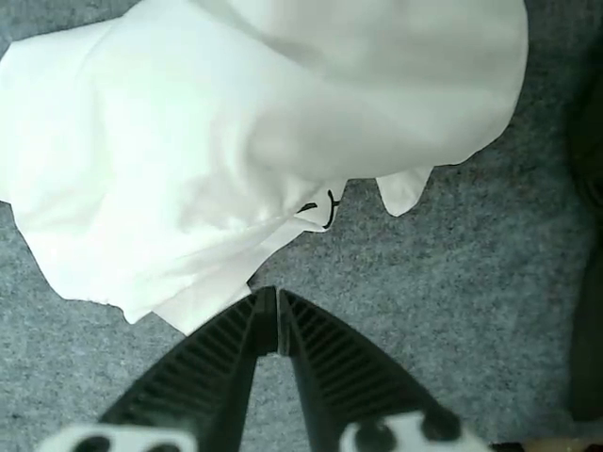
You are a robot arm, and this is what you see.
Camera distance of the white shirt at x=265, y=123 (millimeters)? A rough figure will do. Spell it out.

One hundred thirty-four millimetres

whether the surface at x=197, y=410 is farther from the viewer than the surface at x=366, y=255
Reply YES or NO.

NO

For this image, determine the depth of the surface at x=416, y=171. (in millimeters) A rough figure will do. Spell it out.

One hundred seventy-four millimetres

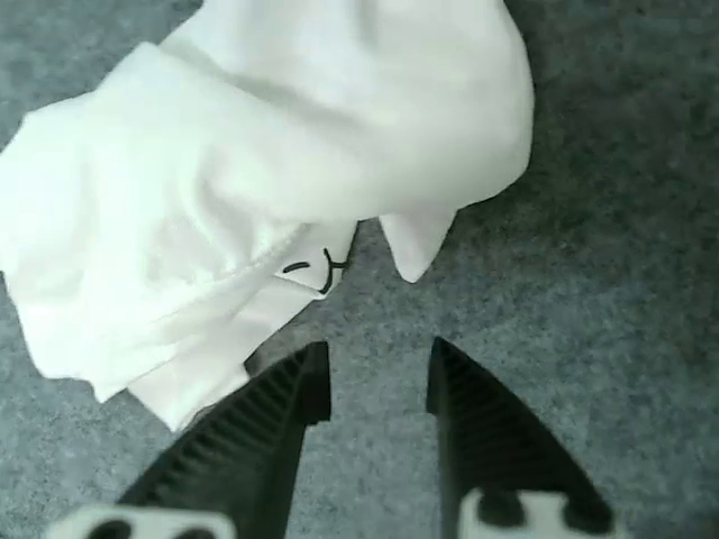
Camera distance of the crumpled white shirt at x=260, y=157 (millimeters)? A rough figure will do. Spell it out.

One hundred forty-nine millimetres

whether the surface at x=181, y=352 is farther from the viewer than the surface at x=317, y=400
Reply YES or NO.

YES

For this image, determine the depth of the surface at x=376, y=35. (in millimeters) A rough figure will do. Spell it out.

One hundred fifty-four millimetres

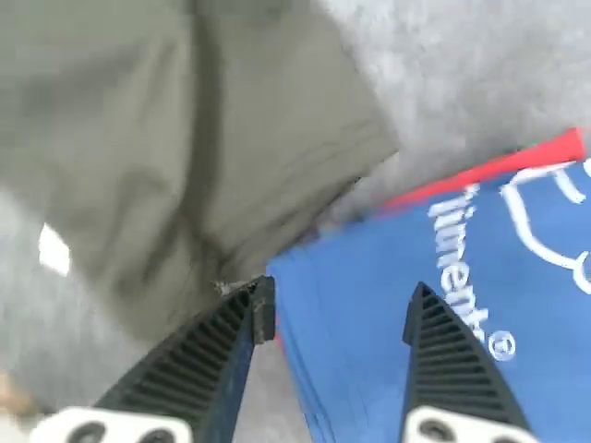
Camera distance of the blue shirt at x=387, y=268 (millimeters)? A rough figure will do. Spell it out.

One hundred eighty-three millimetres

For this image, determine the depth of the red garment at x=499, y=166. (in millimeters) A rough figure will do. Spell it out.

Two hundred two millimetres

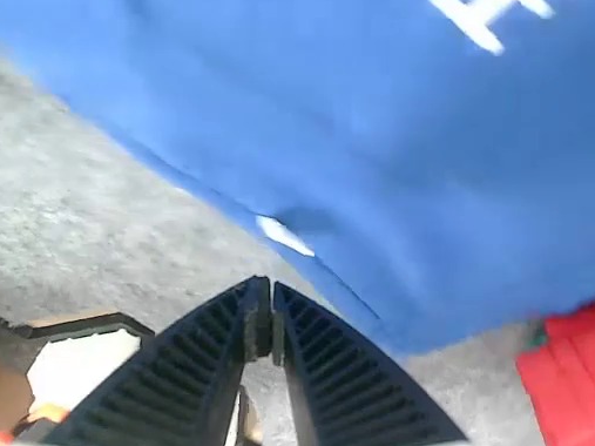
Camera distance of the surface at x=136, y=75 (millimeters)? A rough figure will do. Spell it out.

One hundred sixty millimetres

For this image, determine the depth of the surface at x=256, y=231. (in millimeters) A rough figure will do. Spell it out.

One hundred ninety-three millimetres

